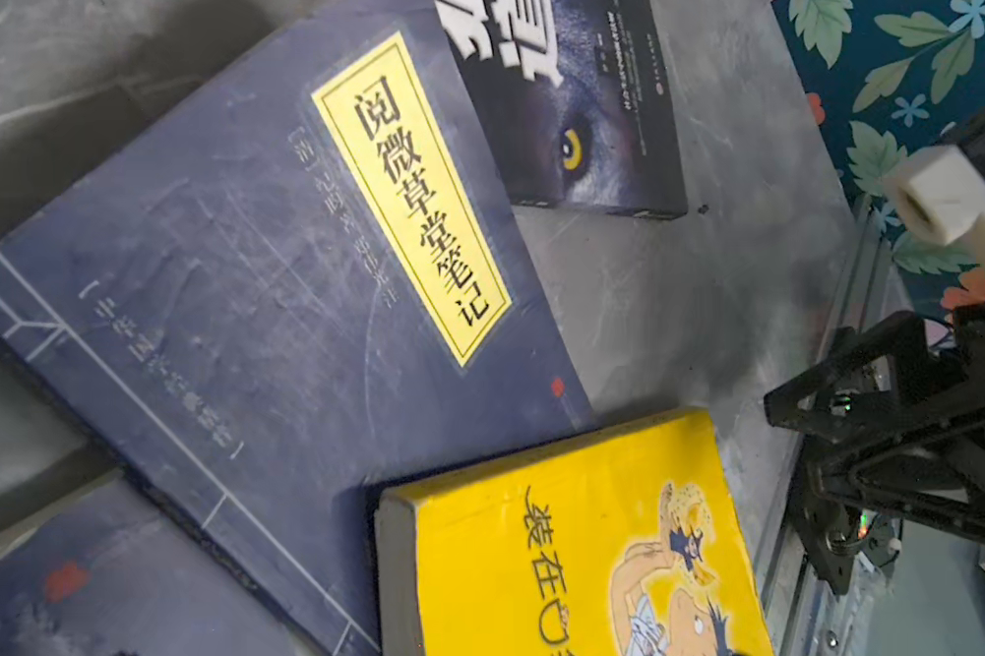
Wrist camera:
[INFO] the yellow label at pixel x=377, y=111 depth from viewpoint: 19 centimetres.
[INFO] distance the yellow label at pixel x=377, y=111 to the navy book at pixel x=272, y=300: 6 centimetres.
